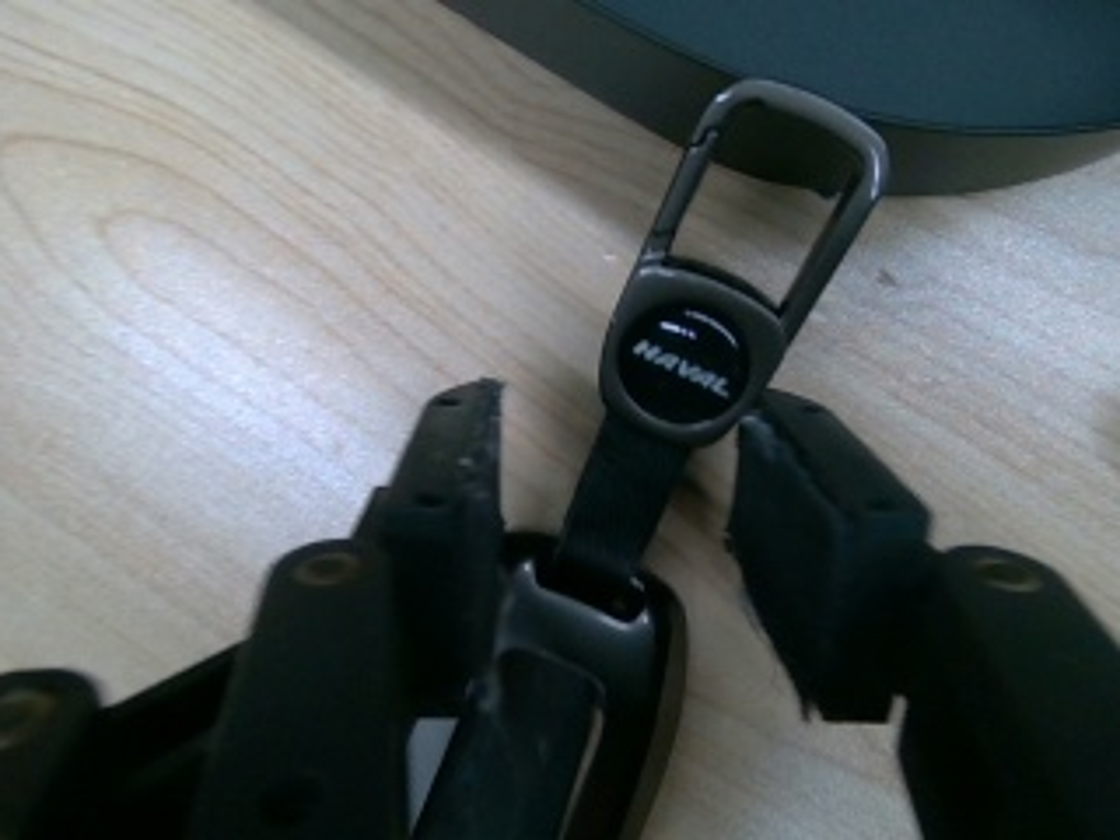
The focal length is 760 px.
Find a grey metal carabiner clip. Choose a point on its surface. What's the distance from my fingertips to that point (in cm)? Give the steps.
Where the fingertips would meet: pixel (619, 464), depth ~ 11.2 cm
Grey metal carabiner clip: pixel (701, 334), depth ~ 8.9 cm
Ahead = object depth - fingertip depth = 8.9 - 11.2 = -2.3 cm
Right of the fingertips ~ 0.8 cm
Down from the fingertips ~ -1.7 cm
Distance = sqrt(ahead**2 + right**2 + down**2) = sqrt((-2.3)**2 + 0.8**2 + (-1.7)**2) = 3.0 cm
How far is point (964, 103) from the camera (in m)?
0.11
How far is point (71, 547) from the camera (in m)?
0.12
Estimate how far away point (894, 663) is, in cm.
7.4
